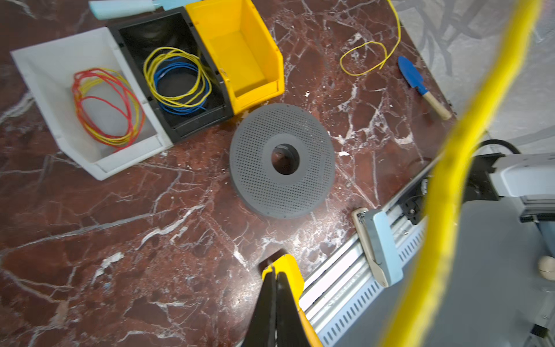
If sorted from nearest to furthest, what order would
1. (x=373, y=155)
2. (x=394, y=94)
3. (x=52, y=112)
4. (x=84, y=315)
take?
1. (x=52, y=112)
2. (x=84, y=315)
3. (x=373, y=155)
4. (x=394, y=94)

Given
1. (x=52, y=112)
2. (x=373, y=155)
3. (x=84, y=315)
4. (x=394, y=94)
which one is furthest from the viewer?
(x=394, y=94)

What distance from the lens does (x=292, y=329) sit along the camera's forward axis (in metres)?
0.06

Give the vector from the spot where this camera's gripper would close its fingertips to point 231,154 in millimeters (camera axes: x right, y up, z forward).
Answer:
(-74, 79, 235)

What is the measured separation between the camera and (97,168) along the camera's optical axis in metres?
0.30

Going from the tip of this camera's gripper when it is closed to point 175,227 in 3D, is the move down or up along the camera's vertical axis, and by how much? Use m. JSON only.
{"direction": "down", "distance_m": 0.042}

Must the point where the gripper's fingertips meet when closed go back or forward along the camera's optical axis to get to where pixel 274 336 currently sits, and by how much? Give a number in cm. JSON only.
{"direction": "back", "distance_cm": 3.0}

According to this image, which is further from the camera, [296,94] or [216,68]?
[296,94]

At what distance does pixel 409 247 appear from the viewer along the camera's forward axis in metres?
0.47

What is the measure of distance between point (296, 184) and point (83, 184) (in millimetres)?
361

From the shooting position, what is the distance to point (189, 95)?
374 millimetres

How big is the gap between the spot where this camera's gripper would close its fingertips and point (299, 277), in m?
0.32

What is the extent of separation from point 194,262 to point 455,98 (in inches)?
33.99

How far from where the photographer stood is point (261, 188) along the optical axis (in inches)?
13.10

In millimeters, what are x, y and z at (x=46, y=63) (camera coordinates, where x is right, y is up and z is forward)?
(-337, 149, 284)

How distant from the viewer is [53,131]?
0.860ft

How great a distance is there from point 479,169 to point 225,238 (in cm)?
50.0

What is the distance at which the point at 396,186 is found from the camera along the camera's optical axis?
1.603 ft

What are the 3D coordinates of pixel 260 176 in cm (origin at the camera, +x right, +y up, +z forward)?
(-2.7, -0.6, 33.6)

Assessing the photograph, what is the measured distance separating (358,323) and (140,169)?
51.9 centimetres

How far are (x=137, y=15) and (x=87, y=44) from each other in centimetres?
14.5

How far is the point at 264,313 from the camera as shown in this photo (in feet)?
0.22

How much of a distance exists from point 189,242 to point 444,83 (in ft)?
2.79

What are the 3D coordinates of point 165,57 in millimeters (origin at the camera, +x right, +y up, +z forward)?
(-205, 199, 360)

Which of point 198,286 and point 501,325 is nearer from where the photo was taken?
point 198,286

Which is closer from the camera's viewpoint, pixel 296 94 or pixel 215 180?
pixel 215 180

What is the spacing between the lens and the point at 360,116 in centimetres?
49.3
